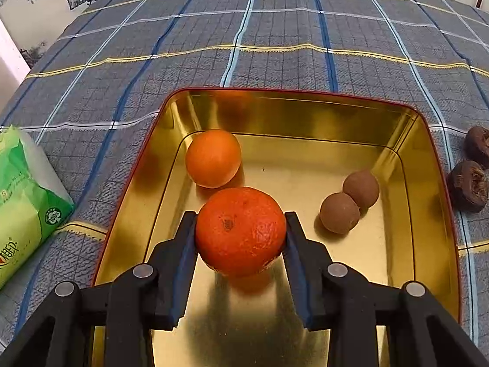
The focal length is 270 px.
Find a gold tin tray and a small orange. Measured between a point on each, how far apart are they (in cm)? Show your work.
Gold tin tray: at (238, 358), depth ~ 12.1 cm
Small orange: at (212, 160), depth ~ 16.5 cm
Offset across the image ~ 11.4 cm
Depth offset = 16.5 - 12.1 = 4.4 cm
Straight-line distance = sqrt(offset across the image**2 + depth offset**2) = sqrt(11.4**2 + 4.4**2) = 12.2 cm
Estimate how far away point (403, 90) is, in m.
0.232
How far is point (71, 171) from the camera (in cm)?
20.8
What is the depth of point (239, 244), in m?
0.094
